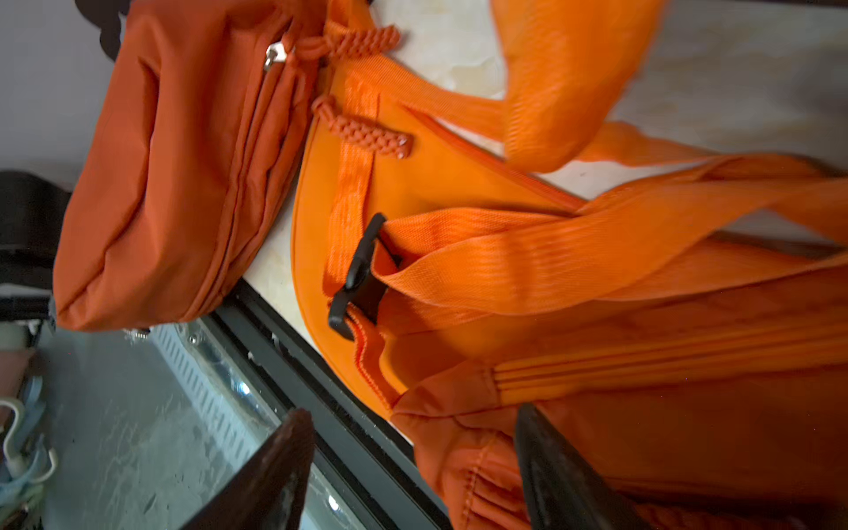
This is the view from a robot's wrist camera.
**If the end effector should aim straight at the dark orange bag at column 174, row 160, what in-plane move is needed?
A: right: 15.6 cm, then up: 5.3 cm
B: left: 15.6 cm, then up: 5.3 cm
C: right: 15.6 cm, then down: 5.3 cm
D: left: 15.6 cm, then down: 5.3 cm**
B

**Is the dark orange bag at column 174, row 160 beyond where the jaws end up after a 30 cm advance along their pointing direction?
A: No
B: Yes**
A

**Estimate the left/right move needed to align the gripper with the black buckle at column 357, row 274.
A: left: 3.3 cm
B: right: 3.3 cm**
A

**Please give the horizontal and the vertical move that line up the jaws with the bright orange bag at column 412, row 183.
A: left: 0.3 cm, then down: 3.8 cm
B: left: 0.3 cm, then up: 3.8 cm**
B

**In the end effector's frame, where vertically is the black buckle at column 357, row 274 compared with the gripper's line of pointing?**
up: 0.5 cm

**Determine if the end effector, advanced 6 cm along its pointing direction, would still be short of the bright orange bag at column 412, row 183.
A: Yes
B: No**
A

